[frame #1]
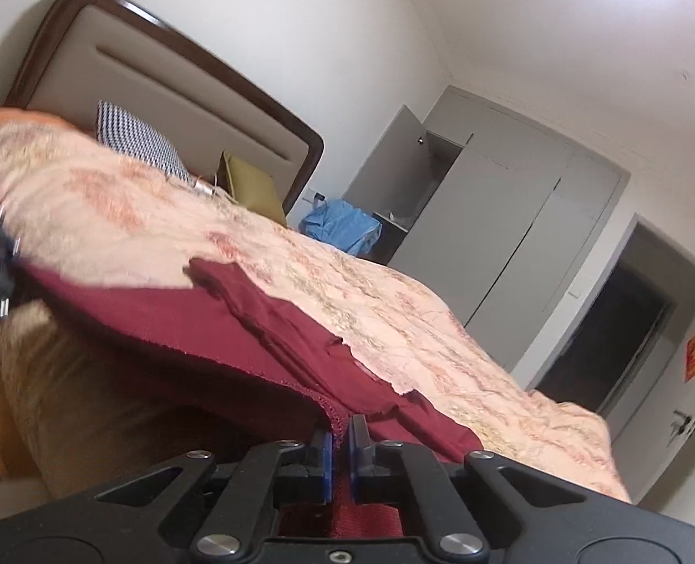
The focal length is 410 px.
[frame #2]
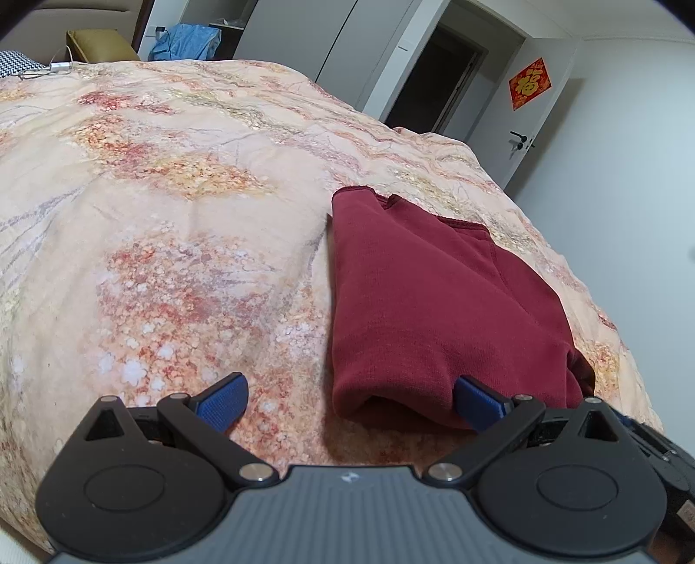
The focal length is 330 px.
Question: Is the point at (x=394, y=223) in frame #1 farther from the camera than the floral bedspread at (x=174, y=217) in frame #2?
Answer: Yes

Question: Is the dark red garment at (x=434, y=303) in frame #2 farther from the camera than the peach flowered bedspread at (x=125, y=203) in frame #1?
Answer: No

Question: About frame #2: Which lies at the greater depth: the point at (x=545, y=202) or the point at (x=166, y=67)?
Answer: The point at (x=545, y=202)

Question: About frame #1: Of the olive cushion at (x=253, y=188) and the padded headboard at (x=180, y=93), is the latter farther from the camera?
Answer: No

